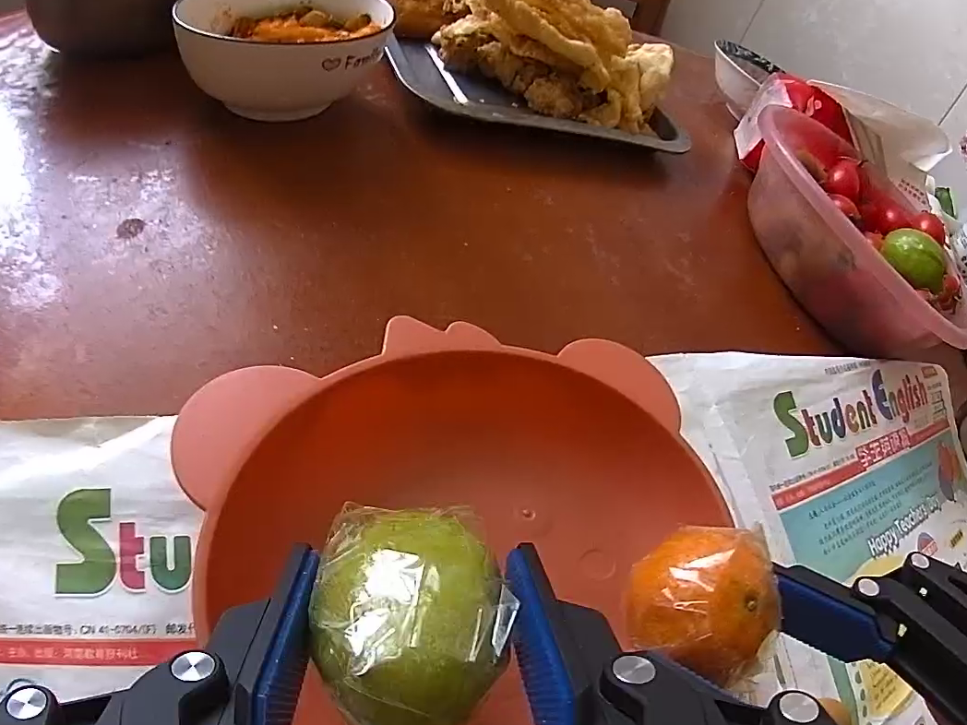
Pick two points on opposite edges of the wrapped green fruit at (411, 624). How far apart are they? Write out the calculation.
Physical size ~ 3.5 cm
Opposite edges: (309, 624), (506, 624)
Apparent size = 506 - 309 = 197 px
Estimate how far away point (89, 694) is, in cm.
11.9
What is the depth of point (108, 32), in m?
0.241
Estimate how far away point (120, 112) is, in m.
0.242
